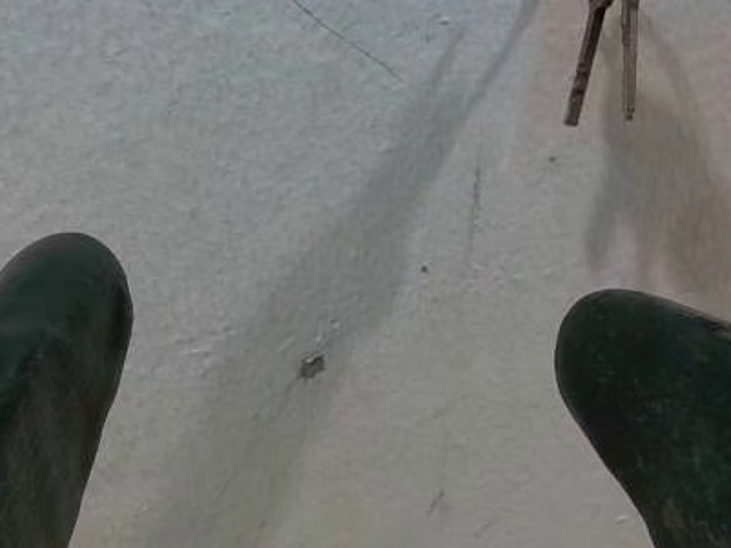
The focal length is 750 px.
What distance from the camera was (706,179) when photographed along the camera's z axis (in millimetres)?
245

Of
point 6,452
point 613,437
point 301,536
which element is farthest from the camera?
point 301,536

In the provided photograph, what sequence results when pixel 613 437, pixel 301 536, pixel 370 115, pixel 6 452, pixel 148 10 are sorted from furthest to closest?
pixel 301 536 > pixel 370 115 > pixel 148 10 > pixel 613 437 > pixel 6 452

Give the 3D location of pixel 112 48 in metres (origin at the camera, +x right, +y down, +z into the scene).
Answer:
(-0.054, -0.048, 0.153)

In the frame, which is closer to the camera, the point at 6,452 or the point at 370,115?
the point at 6,452

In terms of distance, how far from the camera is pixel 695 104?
0.750 feet

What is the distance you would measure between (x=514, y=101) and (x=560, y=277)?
0.058 meters

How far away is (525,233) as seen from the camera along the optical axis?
0.727 feet

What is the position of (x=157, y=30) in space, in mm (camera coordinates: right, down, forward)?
(-45, -53, 156)

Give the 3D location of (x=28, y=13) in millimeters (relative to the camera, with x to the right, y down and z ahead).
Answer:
(-67, -52, 142)

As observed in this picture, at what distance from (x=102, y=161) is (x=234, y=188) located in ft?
0.105

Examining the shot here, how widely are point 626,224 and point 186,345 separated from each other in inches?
5.49

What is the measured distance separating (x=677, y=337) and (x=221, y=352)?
12.7 cm

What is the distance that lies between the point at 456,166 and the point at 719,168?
96mm

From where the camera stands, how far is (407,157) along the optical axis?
19.9 centimetres

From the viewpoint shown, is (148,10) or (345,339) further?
(345,339)

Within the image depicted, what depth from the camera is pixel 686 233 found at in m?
0.251

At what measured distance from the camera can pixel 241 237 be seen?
0.184m

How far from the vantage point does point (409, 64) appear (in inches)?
7.45

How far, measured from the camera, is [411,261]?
0.684ft

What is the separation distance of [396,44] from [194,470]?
0.402 feet

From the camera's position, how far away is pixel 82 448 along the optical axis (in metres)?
0.082

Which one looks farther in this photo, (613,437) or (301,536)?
(301,536)
